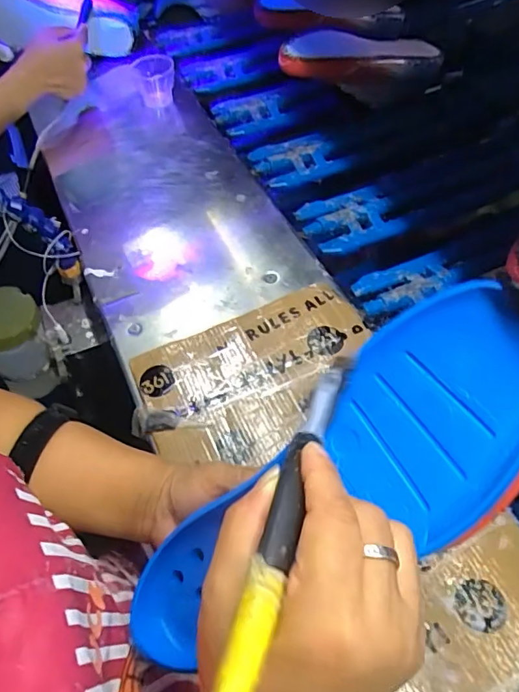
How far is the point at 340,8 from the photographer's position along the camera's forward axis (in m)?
0.893

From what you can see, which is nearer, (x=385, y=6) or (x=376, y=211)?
(x=376, y=211)

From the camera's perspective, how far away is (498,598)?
0.366m

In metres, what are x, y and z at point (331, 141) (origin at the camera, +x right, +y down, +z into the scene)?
(0.102, -0.294, 0.750)

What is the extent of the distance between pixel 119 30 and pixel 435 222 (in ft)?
1.885

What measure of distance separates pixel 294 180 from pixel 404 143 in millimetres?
191

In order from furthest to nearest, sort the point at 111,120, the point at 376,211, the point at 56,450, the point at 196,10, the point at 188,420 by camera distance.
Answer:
the point at 196,10, the point at 111,120, the point at 376,211, the point at 188,420, the point at 56,450

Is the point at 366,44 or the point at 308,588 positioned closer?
the point at 308,588

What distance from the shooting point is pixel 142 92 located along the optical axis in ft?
2.483

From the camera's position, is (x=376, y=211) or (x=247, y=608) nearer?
(x=247, y=608)

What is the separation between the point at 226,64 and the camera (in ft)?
2.909

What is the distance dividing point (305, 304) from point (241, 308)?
66 mm

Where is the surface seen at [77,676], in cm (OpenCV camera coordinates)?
(-7.8, 14.1, 21.0)

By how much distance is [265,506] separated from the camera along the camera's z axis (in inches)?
7.95

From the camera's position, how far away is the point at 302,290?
536mm

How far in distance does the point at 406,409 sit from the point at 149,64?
704 millimetres

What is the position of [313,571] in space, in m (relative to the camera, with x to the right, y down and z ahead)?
(0.018, 0.074, 0.167)

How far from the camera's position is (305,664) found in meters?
0.157

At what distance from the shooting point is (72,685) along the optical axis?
0.206 metres

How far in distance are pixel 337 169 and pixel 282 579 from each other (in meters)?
0.656

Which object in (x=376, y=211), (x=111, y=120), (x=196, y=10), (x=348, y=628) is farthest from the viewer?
(x=196, y=10)

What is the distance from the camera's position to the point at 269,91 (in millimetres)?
822

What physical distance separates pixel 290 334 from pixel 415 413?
247 mm
